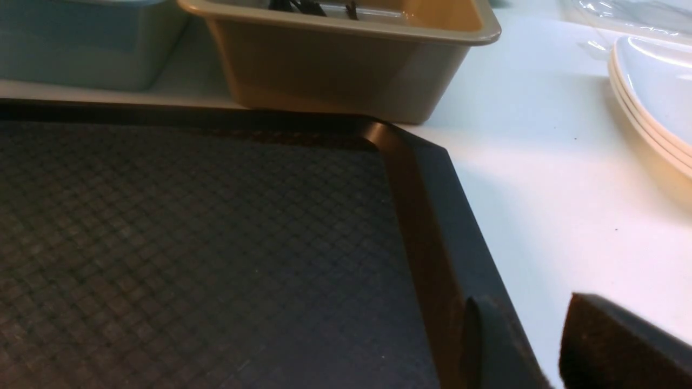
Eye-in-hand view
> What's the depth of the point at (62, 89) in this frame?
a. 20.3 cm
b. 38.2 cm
b
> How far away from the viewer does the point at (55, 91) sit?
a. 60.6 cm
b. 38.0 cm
b
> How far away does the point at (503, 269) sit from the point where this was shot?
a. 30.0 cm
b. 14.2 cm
a
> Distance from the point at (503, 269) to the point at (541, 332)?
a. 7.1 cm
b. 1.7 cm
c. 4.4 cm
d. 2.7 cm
c
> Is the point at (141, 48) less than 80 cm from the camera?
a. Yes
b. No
a
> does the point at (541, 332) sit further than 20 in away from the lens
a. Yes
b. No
b
